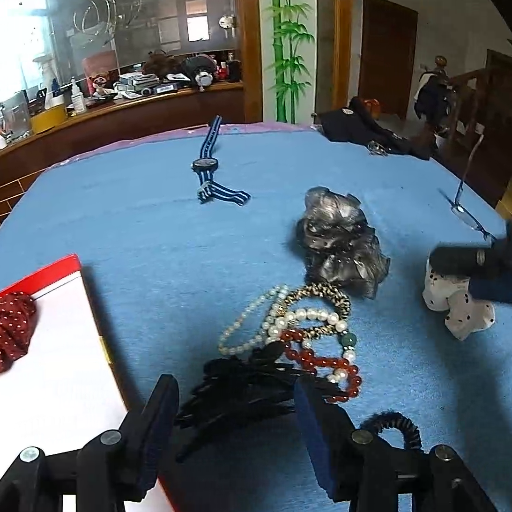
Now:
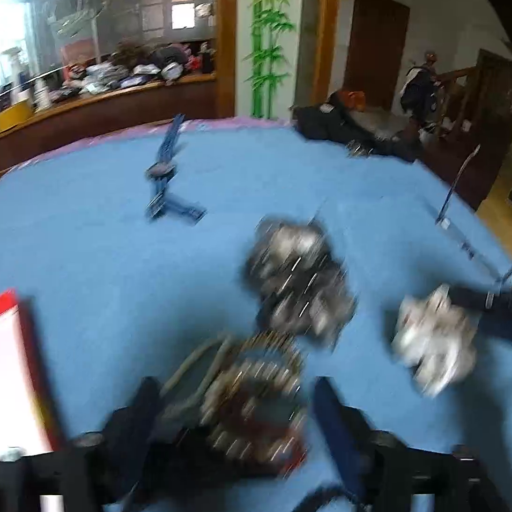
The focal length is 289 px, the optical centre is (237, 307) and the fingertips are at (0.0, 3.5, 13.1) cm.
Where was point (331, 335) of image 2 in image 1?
[371, 286]
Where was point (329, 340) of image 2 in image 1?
[369, 291]
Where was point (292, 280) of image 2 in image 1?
[335, 240]
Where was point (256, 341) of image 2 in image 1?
[307, 291]
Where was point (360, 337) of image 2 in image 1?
[395, 291]
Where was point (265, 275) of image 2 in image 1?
[313, 236]
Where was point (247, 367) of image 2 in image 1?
[301, 313]
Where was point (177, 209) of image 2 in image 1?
[223, 196]
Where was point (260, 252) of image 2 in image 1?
[307, 217]
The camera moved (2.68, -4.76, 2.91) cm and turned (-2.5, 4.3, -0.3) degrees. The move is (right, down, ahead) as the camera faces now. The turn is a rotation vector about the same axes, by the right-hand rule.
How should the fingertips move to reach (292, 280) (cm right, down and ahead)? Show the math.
Match in image 1: (335, 240)
Lens distortion: too large to triangulate
Depth ≈ 20.3 cm
Right of the camera = (x − centre x) × depth / focal length = (292 − 237) × 20.3 / 289 = 3.9 cm
Down from the camera = (y − centre y) × depth / focal length = (280 − 307) × 20.3 / 289 = -1.9 cm
From the fingertips = (right, down, depth) − fingertips = (3.9, -1.9, 20.3) − (0.0, 3.5, 13.1) = (3.9, -5.4, 7.2) cm
Would the fingertips close on that exact spot? no
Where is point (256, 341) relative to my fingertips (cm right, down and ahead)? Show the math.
Match in image 1: (307, 291)
Lens distortion: small
Without the rotation = (307, 291) rotated by (2.5, -4.3, 0.3) degrees = (285, 279)
Parallax in y = 279 − 341 = -62 px
Pixels from centre = 279 − 307 = -28 px
Depth = (focal length × move down − pixels from centre × move ahead) / parallax = (289 × (-4.76) − (-28) × 2.91) / (-62) = (-1375.64 − (-81.48)) / (-62) = -1294.16 / (-62) = 20.9 cm
Right of the camera = (x − centre x) × depth / focal length = (256 − 237) × 20.9 / 289 = 1.4 cm
Down from the camera = (y − centre y) × depth / focal length = (341 − 307) × 20.9 / 289 = 2.5 cm
From the fingertips = (right, down, depth) − fingertips = (1.4, 2.5, 20.9) − (0.0, 3.5, 13.1) = (1.4, -1.0, 7.8) cm
Would the fingertips close on that exact spot? no
